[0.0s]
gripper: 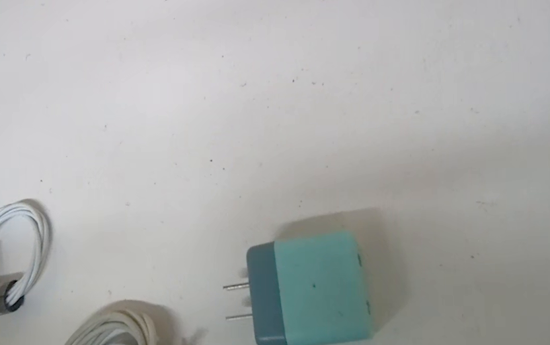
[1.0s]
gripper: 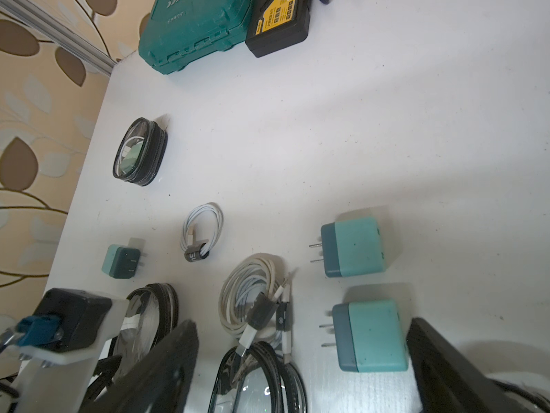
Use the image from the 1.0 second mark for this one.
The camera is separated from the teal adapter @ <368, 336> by 16 cm.
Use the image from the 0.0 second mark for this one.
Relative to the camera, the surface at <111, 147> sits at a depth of 27 cm.
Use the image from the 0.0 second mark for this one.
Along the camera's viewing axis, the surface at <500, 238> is 19 cm out.
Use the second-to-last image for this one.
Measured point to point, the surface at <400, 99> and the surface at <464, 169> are 4 cm apart.
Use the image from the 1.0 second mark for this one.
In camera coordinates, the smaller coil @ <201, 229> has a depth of 32 cm.
